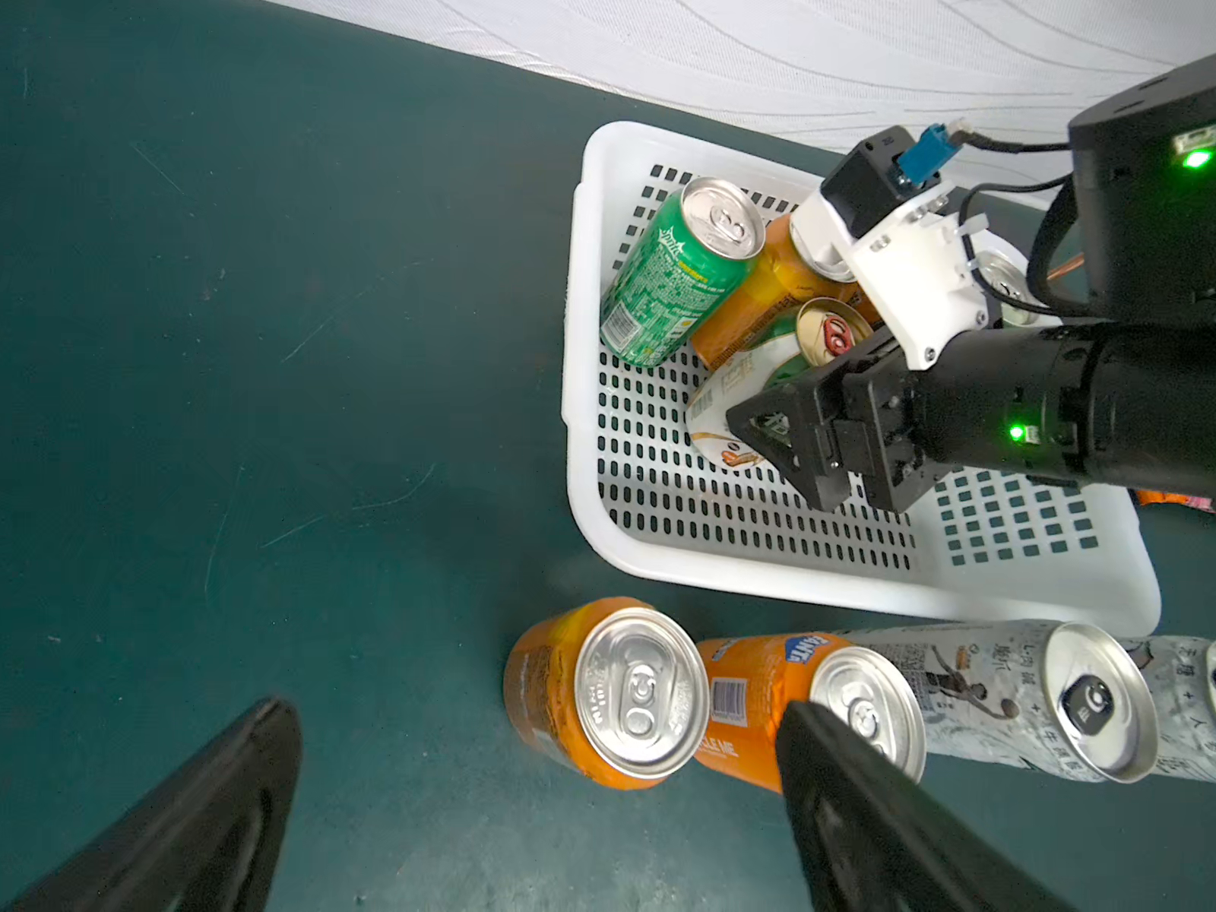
Does the dark green gold-topped can near <833, 331> appear to the left or to the right of the white basket near <576, 316> in the frame?
right
how far and which way, in camera directions (left/right, up/down, forward/back), is the white basket near <576, 316> from the orange can near <757, 301>? Give it in millimeters.
left 117, down 23, back 61
I'm curious, is the bright green can near <675, 276> wider than 96 mm? Write 1 for yes and 0 for no.
0
Considering the location of the bright green can near <675, 276>, what displacement along the camera's left/right, up/down and forward/back would the dark green gold-topped can near <833, 331> need to reach it? Give it in millimeters.
left 82, up 33, forward 14
